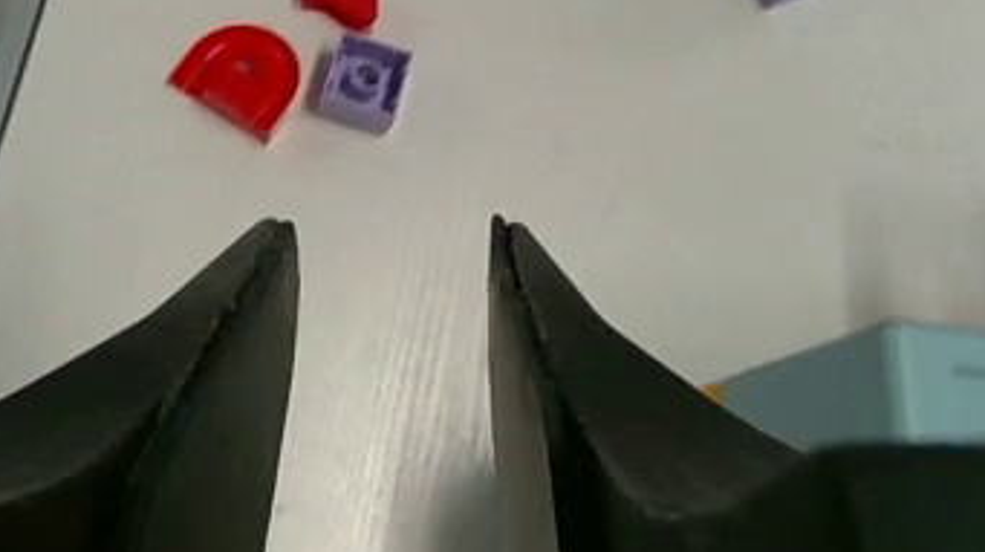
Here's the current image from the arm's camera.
Question: Which direction in the camera image, left or right, would you advise sending the gripper so it ends up nearer the red curved lego @ (x=244, y=70)?
Answer: Left.

Question: Drag the red curved lego @ (x=244, y=70) horizontally toward the nearest side edge of the frame. Which of its sides is at the front, right or left?
Answer: Left.

